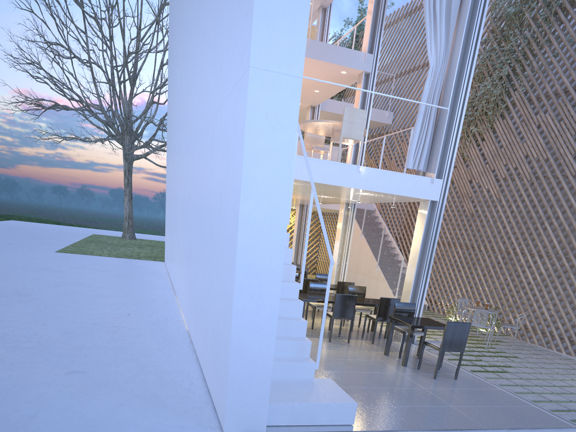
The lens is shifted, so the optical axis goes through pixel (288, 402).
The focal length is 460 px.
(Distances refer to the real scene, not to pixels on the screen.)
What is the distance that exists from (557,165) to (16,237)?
10.4 metres

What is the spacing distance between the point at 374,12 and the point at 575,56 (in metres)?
2.08

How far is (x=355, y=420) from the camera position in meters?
2.38

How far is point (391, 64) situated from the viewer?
7251 mm

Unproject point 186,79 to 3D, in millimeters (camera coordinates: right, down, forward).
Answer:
(-899, -2861, 4098)

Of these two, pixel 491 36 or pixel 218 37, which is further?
pixel 491 36

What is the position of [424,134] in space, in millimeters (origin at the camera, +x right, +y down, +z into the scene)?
(1114, -2178, 3763)

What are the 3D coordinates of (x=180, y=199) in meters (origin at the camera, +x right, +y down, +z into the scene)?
(-1.09, -2.07, 4.72)

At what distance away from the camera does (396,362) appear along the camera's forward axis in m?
3.59

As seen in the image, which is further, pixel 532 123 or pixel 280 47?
pixel 532 123

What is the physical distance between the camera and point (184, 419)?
7.14 ft

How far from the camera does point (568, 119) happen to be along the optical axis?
4.59 m

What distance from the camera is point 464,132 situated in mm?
5820

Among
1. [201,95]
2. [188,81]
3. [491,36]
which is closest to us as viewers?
[201,95]

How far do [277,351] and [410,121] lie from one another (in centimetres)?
611

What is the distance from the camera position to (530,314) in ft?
16.6

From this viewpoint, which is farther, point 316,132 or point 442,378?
point 316,132

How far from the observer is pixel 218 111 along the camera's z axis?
7.40ft

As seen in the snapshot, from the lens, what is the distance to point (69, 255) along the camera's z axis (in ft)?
26.4

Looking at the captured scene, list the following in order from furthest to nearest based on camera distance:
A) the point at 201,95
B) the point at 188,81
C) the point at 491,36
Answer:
the point at 491,36, the point at 188,81, the point at 201,95

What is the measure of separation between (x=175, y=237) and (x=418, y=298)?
3.12 metres

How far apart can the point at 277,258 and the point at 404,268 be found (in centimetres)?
559

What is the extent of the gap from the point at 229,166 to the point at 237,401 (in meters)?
1.00
